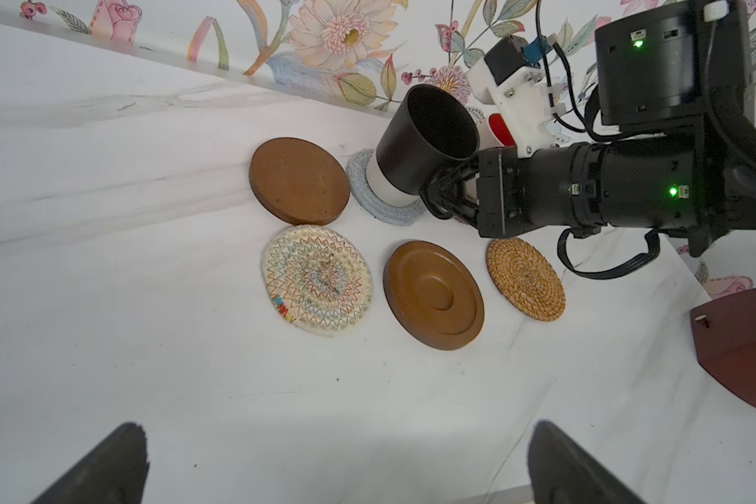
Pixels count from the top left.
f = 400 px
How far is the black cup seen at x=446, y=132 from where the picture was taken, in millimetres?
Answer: 424 mm
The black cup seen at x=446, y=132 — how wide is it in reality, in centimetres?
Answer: 6.7 cm
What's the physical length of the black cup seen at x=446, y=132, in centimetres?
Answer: 10.7 cm
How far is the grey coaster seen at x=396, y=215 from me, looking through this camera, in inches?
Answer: 17.4 in
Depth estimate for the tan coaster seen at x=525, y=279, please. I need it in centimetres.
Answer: 46.3 cm
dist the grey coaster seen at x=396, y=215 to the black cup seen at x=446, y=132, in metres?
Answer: 0.099 m
